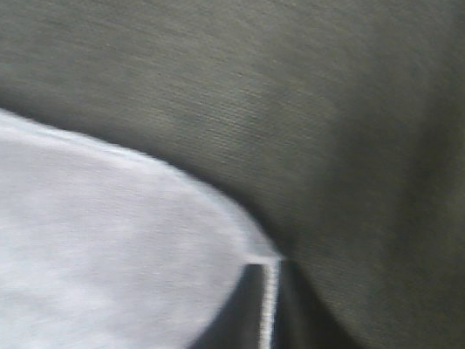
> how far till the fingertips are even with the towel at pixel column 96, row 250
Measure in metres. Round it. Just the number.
0.04
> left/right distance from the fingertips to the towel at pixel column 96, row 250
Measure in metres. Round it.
0.06 left
